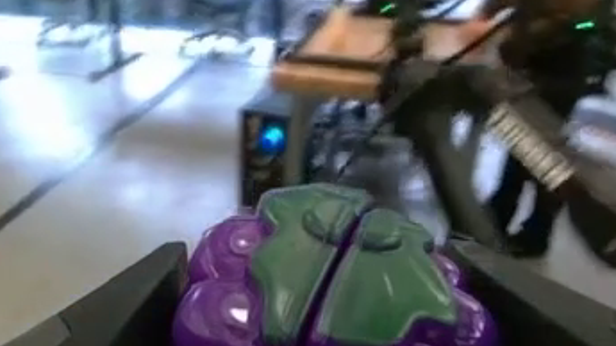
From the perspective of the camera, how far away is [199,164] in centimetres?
331.7

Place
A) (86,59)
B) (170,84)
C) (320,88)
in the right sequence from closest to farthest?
(320,88), (170,84), (86,59)

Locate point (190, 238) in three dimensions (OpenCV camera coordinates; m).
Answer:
(-0.539, 0.294, 2.590)

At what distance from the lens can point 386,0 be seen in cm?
239.9

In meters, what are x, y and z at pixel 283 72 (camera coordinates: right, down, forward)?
(-0.090, -0.342, 1.959)

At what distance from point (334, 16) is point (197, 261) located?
2721 mm

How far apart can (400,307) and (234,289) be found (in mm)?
22

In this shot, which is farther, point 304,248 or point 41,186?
point 41,186

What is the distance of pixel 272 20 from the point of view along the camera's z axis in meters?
4.824

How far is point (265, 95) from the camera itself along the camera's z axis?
2.926 metres

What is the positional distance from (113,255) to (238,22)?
2953 millimetres

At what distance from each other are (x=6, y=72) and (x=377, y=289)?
522.9 centimetres

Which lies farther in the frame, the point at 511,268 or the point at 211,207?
the point at 211,207

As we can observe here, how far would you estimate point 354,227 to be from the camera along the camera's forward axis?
0.087m

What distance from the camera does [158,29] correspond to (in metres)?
5.029

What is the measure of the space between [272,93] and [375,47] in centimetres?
87.2

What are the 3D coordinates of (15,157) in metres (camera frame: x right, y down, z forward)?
(-1.727, -0.090, 3.257)

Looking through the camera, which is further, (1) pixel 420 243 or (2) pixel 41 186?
(2) pixel 41 186

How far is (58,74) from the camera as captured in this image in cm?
467.1

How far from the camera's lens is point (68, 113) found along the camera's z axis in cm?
393.9

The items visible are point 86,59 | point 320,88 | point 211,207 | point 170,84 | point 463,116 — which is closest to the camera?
point 463,116

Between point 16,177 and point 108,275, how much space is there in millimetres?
1152

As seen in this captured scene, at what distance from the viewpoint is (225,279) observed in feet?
0.271
